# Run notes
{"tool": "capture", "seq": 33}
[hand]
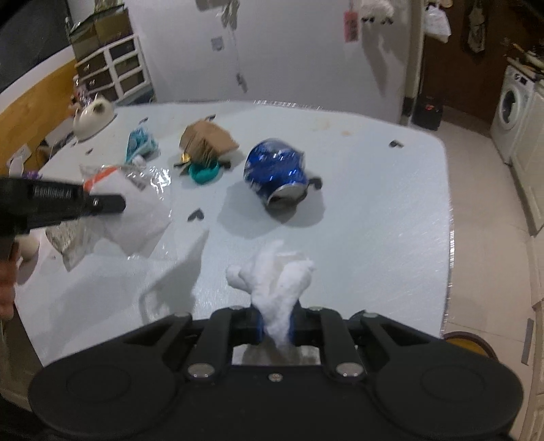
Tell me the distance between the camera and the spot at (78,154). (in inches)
23 inches.

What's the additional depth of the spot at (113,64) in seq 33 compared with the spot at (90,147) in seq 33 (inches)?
Looks like 6 inches.

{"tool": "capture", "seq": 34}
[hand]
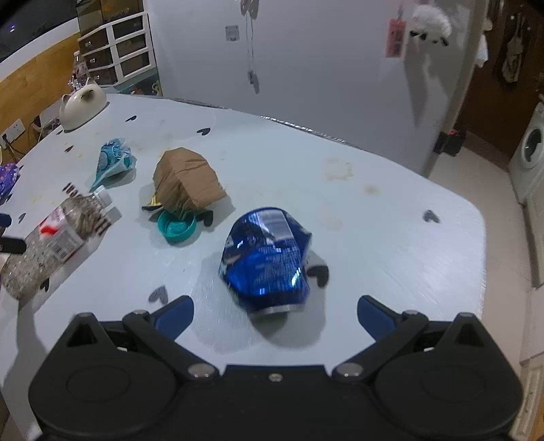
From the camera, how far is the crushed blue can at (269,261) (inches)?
The depth is 9 inches.

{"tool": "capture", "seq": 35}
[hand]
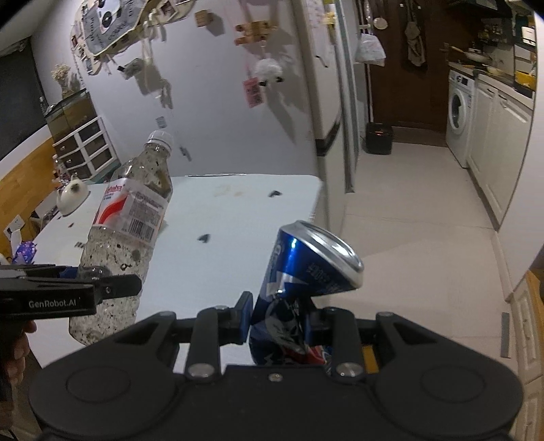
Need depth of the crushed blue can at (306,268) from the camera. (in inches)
Looks like 4 inches.

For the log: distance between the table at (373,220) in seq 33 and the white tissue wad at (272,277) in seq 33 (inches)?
Around 9 inches.

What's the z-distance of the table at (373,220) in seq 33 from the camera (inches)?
Estimated at 12 inches.

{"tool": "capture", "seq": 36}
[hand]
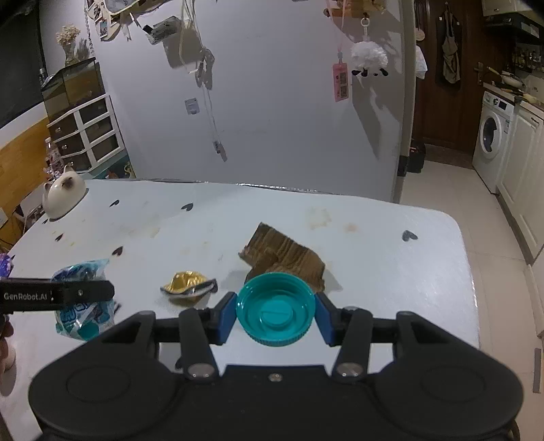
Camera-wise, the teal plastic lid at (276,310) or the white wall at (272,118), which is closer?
Closer: the teal plastic lid

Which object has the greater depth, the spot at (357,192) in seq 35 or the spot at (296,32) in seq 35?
The farther one is the spot at (357,192) in seq 35.

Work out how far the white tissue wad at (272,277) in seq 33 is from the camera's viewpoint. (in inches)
That's 5 inches.

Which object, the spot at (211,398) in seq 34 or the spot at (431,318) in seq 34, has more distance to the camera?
The more distant is the spot at (431,318) in seq 34.

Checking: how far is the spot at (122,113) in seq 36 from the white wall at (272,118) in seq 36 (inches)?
I get 28 inches.

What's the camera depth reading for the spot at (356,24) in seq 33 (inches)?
It's roughly 20 inches from the lens.

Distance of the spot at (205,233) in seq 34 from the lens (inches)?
Its depth is about 12 inches.

